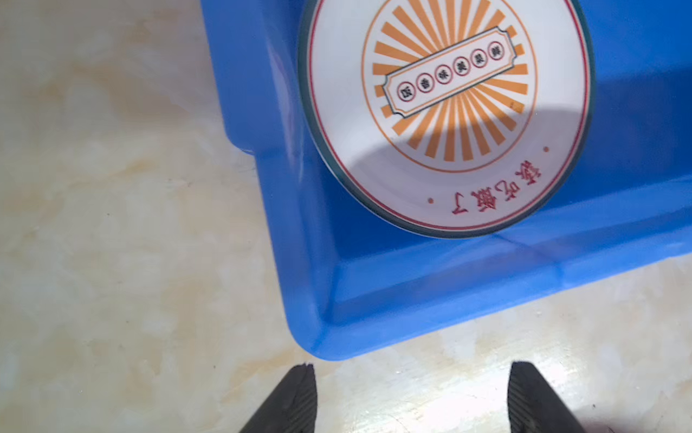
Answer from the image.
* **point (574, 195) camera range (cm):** 23
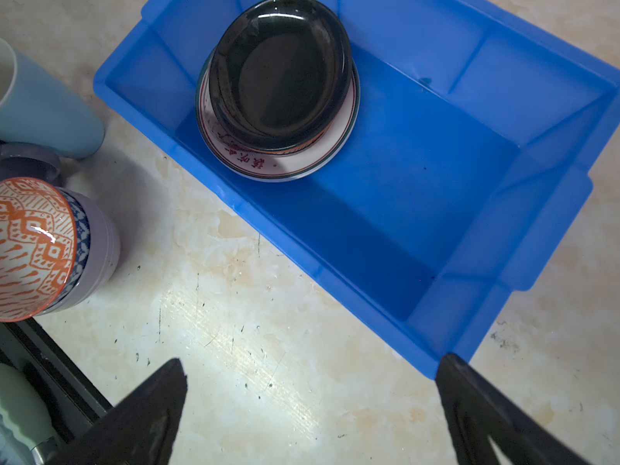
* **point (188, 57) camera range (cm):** 28
